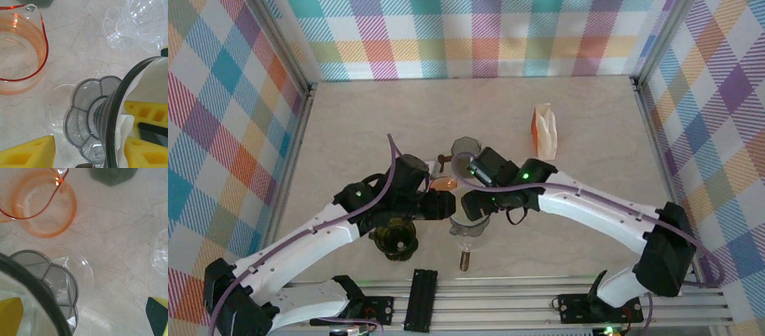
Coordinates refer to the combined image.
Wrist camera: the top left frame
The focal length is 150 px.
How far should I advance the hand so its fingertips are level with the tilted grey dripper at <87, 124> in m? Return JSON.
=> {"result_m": 0.053}
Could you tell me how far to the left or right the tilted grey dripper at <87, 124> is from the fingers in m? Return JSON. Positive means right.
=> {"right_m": 0.002}
